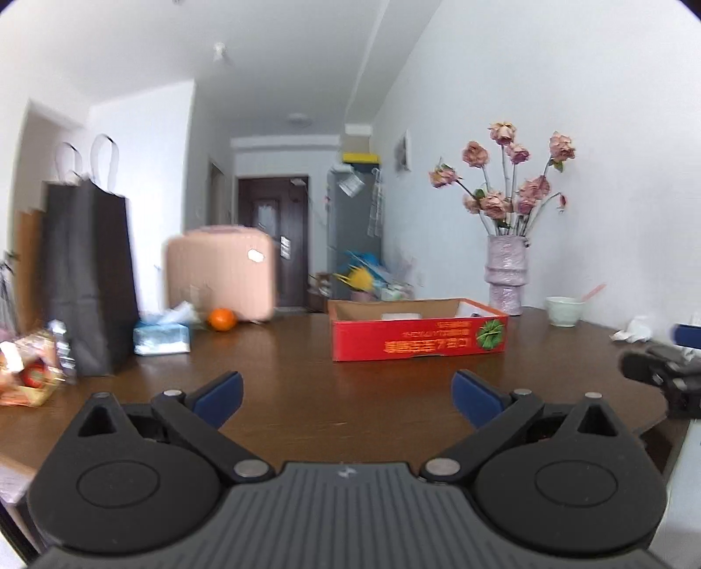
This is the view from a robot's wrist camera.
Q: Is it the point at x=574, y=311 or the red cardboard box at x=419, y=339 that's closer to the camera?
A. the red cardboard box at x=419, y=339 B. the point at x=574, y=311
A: A. the red cardboard box at x=419, y=339
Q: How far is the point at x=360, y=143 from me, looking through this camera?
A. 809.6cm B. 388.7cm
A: B. 388.7cm
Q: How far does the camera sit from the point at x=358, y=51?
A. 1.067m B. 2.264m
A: B. 2.264m
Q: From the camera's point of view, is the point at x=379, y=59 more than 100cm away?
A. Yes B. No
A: A. Yes
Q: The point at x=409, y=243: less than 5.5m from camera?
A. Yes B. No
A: A. Yes
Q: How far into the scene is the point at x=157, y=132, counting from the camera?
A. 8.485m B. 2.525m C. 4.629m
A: B. 2.525m
